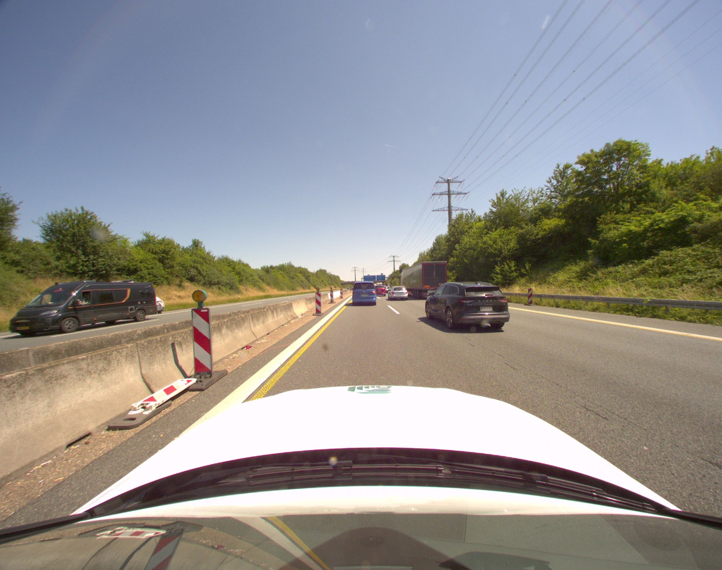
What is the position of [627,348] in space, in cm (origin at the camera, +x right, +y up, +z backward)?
(586, -143, -605)

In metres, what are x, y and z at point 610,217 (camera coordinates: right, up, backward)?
(19.73, 5.24, -21.78)

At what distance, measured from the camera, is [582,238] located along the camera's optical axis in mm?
27000

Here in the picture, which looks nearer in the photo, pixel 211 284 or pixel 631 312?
pixel 631 312

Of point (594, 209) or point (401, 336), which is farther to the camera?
point (594, 209)

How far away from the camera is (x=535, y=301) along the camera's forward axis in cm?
1977

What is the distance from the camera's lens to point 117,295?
15924 millimetres

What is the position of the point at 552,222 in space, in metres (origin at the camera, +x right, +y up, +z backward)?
(20.54, 6.66, -29.81)

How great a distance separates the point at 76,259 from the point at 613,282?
1762 inches

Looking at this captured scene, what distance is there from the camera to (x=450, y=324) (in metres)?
9.10

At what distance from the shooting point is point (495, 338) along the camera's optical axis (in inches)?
290

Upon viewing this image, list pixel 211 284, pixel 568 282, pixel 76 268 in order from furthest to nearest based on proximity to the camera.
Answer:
1. pixel 211 284
2. pixel 76 268
3. pixel 568 282

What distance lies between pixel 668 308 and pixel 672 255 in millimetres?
6362

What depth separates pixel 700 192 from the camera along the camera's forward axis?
18339mm

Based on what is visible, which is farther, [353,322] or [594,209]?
[594,209]

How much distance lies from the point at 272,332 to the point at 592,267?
2388 centimetres

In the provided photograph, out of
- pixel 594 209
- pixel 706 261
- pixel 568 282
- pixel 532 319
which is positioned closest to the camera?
pixel 532 319

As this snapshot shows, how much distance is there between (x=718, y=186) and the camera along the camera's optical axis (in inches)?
683

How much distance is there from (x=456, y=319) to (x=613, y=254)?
1810cm

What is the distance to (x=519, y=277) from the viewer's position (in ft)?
95.7

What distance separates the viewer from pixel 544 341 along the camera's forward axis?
6922 mm

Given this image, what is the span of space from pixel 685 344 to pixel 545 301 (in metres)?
13.7

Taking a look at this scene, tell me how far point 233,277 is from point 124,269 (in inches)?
842
